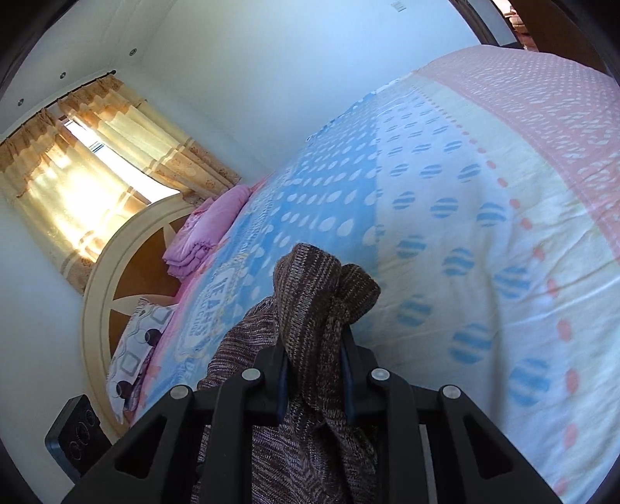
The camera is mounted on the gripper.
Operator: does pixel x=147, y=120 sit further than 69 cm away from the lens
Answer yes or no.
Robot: Yes
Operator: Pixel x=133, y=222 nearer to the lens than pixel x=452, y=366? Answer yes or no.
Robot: No
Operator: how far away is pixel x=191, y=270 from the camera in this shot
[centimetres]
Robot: ~117.6 cm
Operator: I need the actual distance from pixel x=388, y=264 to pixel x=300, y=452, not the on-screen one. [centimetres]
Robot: ~18.2 cm
